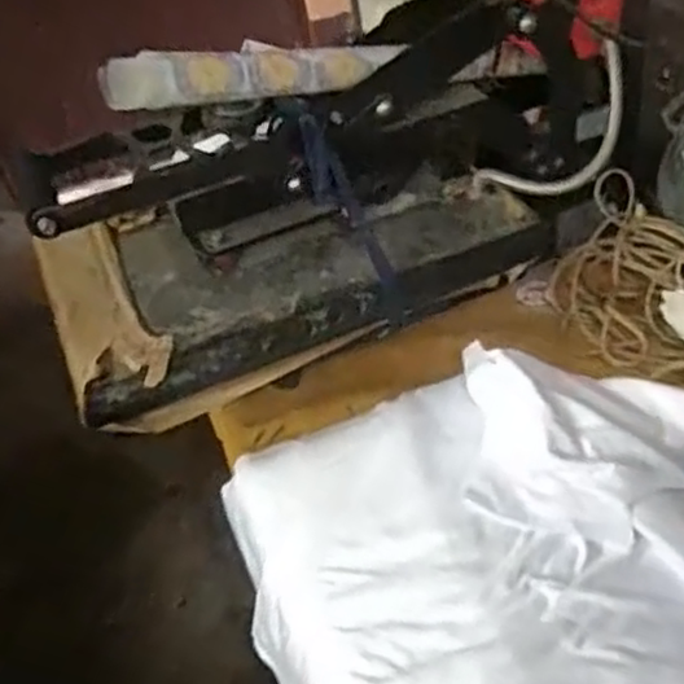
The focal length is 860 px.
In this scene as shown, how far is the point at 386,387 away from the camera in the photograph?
1.045 meters

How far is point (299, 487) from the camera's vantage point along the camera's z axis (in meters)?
0.902

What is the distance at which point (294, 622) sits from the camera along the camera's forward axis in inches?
31.99

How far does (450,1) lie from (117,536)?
133.5 cm

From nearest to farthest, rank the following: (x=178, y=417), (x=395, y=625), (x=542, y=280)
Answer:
1. (x=395, y=625)
2. (x=178, y=417)
3. (x=542, y=280)

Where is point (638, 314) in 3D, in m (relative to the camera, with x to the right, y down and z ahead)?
(0.358, -0.034, 1.008)

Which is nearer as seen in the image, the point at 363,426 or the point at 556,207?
the point at 363,426

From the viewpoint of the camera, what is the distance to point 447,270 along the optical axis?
3.066 ft

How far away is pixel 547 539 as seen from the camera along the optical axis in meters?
0.806

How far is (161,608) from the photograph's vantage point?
5.827 ft

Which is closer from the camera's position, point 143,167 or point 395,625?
point 395,625

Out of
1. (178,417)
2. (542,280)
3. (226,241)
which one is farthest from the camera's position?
(542,280)

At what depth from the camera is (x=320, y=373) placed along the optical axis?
1036 millimetres

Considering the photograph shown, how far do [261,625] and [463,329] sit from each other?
420mm

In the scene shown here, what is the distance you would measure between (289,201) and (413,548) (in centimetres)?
42.4

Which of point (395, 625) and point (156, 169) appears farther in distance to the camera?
point (156, 169)

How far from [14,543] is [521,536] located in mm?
1352

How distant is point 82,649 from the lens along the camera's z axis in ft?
5.726

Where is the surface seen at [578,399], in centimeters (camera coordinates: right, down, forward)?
(24.9, 6.1, 88.3)

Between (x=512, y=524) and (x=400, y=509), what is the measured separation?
0.114 meters

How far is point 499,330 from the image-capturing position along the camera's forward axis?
3.443ft

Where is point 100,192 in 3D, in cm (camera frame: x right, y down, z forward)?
(-24.7, -15.4, 92.2)

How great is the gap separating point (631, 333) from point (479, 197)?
243 mm
